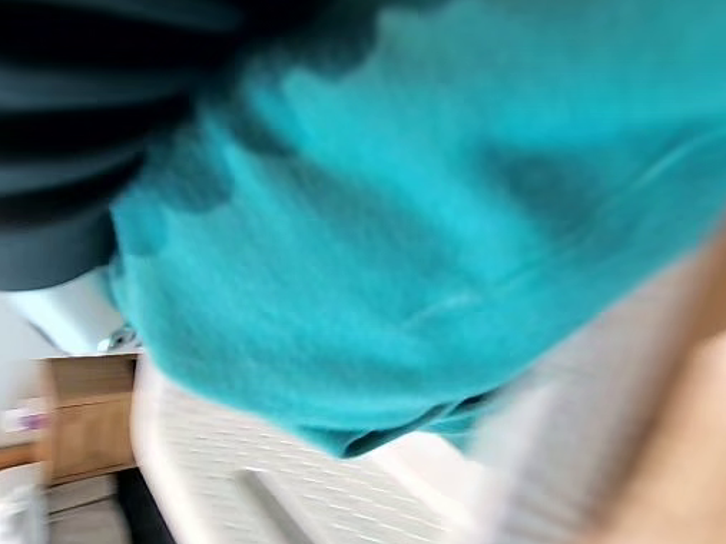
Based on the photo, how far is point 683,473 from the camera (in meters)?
0.209

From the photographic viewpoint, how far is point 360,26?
0.313ft

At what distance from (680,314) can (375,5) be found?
0.183 m

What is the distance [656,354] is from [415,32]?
174mm

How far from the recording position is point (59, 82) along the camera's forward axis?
82 millimetres

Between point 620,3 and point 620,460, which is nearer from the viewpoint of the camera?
point 620,3

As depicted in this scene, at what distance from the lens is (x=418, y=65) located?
0.096m

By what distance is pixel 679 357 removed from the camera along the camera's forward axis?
8.05 inches

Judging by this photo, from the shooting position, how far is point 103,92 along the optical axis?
0.289 feet

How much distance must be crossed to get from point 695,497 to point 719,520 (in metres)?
0.014

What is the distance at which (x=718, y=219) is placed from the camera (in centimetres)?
12.2

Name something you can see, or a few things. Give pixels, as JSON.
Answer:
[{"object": "teal cloth", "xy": [468, 231]}]

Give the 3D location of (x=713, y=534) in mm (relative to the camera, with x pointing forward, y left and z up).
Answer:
(207, -162, -122)

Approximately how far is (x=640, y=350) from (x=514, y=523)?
85 millimetres

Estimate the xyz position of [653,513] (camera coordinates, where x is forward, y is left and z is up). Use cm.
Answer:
(21.3, -13.8, -11.6)

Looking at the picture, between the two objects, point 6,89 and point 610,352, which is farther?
point 610,352

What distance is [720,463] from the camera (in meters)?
0.205
